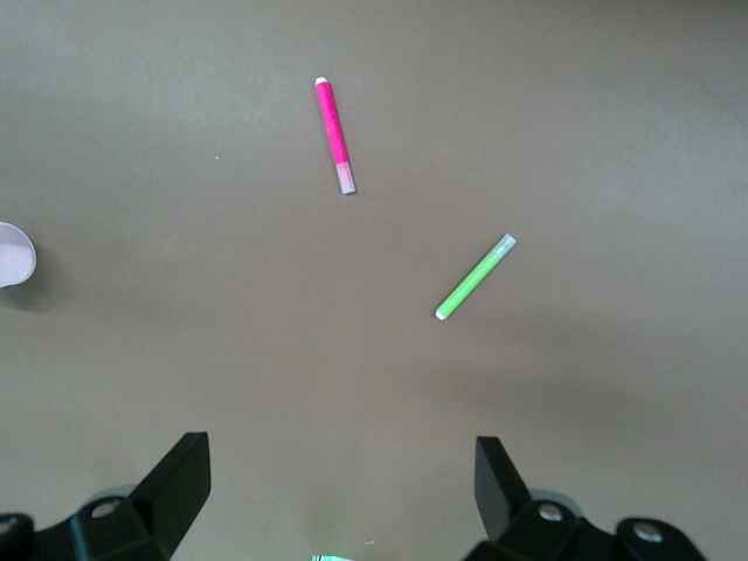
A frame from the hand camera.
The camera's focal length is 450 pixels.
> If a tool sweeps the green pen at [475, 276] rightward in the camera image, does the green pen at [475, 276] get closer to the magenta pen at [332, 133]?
No
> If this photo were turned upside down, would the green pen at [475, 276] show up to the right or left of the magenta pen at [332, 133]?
Left
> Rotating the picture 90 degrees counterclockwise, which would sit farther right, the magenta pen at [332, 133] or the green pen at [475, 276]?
The green pen
